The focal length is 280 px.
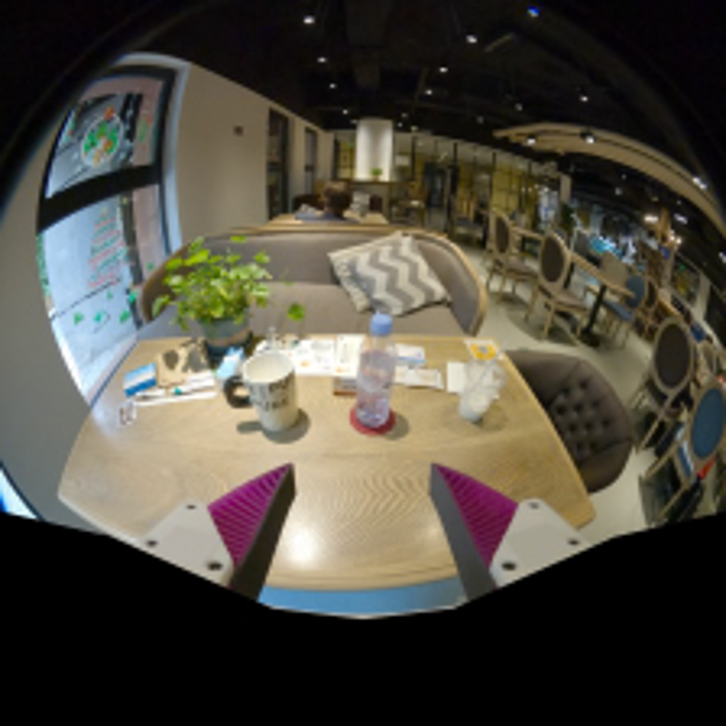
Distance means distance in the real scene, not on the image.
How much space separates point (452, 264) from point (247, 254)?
3.819 ft

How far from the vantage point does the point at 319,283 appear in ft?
5.244

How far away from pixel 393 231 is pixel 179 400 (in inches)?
55.45

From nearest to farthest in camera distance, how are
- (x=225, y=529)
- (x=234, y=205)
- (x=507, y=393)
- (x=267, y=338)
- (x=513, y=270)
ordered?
(x=225, y=529) < (x=507, y=393) < (x=267, y=338) < (x=234, y=205) < (x=513, y=270)

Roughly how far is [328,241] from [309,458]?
131.9 centimetres

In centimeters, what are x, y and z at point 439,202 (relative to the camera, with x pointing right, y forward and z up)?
(163.5, 537.6, 349.7)

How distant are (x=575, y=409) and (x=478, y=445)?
0.631 m

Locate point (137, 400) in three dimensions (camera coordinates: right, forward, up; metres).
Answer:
(-0.556, 0.517, -0.095)

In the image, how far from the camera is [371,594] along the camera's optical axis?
281mm

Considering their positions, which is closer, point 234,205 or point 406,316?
point 406,316

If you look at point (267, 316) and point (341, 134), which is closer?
point (267, 316)

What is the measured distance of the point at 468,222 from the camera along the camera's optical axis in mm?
5461

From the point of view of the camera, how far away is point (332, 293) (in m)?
1.500

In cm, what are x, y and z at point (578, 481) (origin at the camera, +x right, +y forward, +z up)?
(43.9, 41.1, -24.6)

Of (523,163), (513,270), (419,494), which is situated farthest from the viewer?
(523,163)

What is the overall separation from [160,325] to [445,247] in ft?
5.115

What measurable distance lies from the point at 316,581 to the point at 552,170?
762.4 cm

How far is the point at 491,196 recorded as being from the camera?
506.4 cm

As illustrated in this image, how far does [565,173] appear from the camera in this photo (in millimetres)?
3938

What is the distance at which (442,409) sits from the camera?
0.578m

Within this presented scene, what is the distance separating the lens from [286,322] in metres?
1.260

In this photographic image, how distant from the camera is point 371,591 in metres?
0.285

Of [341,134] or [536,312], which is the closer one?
[536,312]
